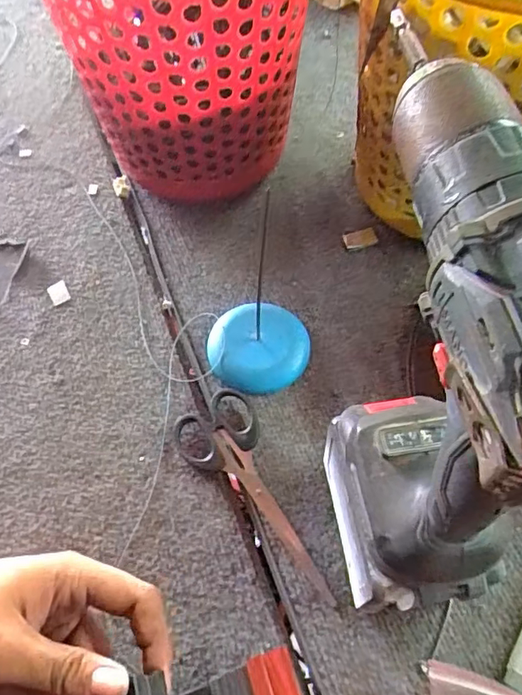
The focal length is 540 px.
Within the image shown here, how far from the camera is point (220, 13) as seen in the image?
0.372 meters

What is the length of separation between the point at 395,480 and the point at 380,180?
306mm

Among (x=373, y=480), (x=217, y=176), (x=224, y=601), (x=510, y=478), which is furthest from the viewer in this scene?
(x=217, y=176)

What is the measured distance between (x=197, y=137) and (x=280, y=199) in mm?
126

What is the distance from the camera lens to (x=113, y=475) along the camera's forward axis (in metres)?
0.423

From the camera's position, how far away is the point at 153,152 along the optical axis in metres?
0.490

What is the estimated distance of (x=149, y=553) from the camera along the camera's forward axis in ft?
1.286

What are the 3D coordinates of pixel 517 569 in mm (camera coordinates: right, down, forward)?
(175, 152, 370)

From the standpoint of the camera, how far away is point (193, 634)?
0.364 meters

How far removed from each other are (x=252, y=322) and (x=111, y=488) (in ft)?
0.578

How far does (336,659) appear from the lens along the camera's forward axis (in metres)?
0.347

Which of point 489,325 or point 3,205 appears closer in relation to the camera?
point 489,325

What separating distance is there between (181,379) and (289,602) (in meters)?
0.194

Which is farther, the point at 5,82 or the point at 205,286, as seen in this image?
the point at 5,82

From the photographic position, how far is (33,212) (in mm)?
563

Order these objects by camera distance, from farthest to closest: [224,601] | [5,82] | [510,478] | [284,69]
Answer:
1. [5,82]
2. [284,69]
3. [224,601]
4. [510,478]

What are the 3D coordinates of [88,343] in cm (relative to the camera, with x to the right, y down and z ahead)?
(-15.4, -0.4, 48.4)

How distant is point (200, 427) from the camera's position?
0.432 m

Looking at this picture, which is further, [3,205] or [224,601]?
[3,205]

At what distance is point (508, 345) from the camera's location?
0.140 meters

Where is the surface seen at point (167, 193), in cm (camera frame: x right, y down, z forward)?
(-9.6, -15.9, 55.6)

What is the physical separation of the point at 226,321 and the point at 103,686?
0.933ft

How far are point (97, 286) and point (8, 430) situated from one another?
155 mm
